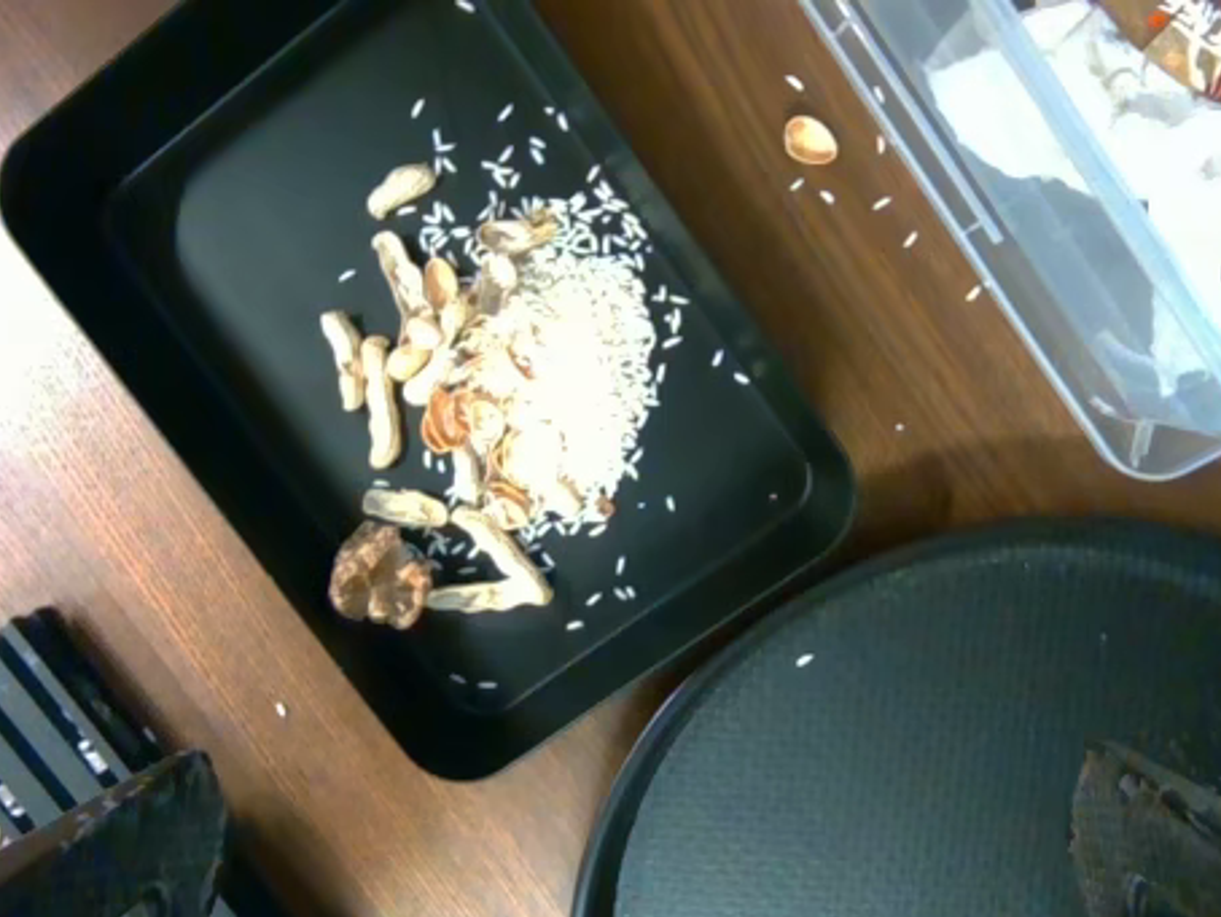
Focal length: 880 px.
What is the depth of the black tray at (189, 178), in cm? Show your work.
Physical size ≈ 19.3 cm
Edge pixels: (208, 490), (647, 175)
Size in the image = √((647 − 208)² + (490 − 175)²) = 540 px
Depth = focal length × physical size / size in the image = 880 × 19.3 / 540 = 31.5 cm
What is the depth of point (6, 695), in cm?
33.6
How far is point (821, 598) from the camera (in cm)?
33.1
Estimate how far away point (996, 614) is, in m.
0.333
